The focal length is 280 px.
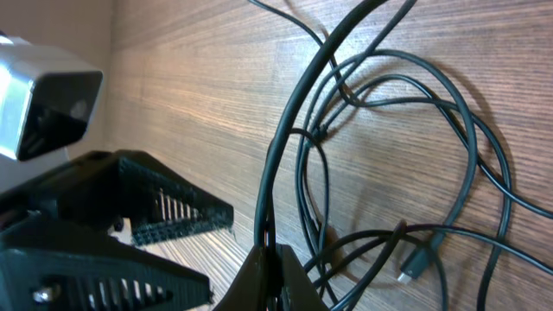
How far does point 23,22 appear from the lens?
23.02 inches

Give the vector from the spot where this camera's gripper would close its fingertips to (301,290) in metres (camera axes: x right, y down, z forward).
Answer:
(0.006, -0.004, -0.032)

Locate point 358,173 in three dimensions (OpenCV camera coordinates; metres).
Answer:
(0.063, 0.014, 0.210)

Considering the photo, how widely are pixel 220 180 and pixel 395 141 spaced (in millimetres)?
215

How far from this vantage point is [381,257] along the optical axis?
0.609 ft

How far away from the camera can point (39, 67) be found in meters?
0.11

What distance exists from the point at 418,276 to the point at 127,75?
0.64 meters

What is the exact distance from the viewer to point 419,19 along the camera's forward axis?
0.18 m

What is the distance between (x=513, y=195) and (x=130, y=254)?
0.19 meters

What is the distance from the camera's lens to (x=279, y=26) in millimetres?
270

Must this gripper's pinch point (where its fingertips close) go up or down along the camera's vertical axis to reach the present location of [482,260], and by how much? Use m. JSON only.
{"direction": "down", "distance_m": 0.024}

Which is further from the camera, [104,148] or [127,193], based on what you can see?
[104,148]

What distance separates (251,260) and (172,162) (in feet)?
1.29

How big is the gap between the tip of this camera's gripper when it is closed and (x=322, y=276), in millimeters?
144

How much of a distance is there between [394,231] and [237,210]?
0.18 metres

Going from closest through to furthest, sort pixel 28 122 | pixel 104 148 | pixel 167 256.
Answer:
pixel 28 122 < pixel 167 256 < pixel 104 148

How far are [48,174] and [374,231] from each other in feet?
0.67

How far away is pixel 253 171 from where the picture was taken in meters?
0.30

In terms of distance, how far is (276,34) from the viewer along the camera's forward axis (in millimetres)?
273

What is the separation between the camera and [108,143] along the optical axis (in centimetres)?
71.4

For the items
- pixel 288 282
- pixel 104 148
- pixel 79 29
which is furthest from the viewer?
pixel 104 148

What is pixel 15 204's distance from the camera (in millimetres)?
126

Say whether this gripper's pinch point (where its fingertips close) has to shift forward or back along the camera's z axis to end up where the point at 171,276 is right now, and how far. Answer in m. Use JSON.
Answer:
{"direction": "forward", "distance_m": 0.020}

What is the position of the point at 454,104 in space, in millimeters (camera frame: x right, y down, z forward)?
(106, -29, 163)

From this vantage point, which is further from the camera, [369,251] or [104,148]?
[104,148]

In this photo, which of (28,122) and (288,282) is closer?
(288,282)

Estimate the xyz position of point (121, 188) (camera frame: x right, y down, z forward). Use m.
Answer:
(-0.097, 0.022, 0.178)
